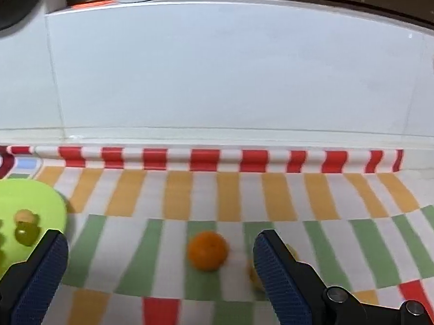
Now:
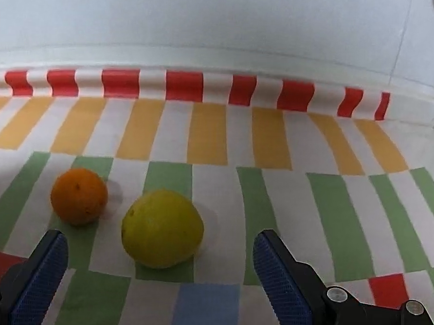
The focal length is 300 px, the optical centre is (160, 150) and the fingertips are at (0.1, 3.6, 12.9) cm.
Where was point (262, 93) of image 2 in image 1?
[311, 162]
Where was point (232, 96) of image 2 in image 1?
[289, 166]
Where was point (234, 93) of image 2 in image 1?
[291, 163]
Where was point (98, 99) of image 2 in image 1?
[184, 172]
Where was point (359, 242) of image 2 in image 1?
[389, 265]
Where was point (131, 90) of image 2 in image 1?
[212, 165]
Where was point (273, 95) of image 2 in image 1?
[319, 163]
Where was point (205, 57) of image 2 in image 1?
[269, 136]
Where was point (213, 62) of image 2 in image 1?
[275, 140]
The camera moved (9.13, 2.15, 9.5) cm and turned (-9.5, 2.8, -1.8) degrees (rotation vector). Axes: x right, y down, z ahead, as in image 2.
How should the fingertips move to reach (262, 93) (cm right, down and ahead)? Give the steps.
In image 1: (311, 162)
Lens distortion: too large to triangulate
Depth by eye ≈ 33.3 cm
Right of the camera ≈ 11.9 cm
Down from the camera ≈ -6.7 cm
From the fingertips = (right, down, depth) − fingertips = (11.9, -6.7, 33.3) − (0.1, 3.6, 12.9) = (11.8, -10.3, 20.4) cm
Between the fingers? no
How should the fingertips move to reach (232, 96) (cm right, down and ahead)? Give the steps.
In image 1: (289, 166)
Lens distortion: too large to triangulate
Depth by eye ≈ 34.2 cm
Right of the camera ≈ 8.5 cm
Down from the camera ≈ -6.3 cm
From the fingertips = (right, down, depth) − fingertips = (8.5, -6.3, 34.2) − (0.1, 3.6, 12.9) = (8.4, -9.9, 21.3) cm
Between the fingers? no
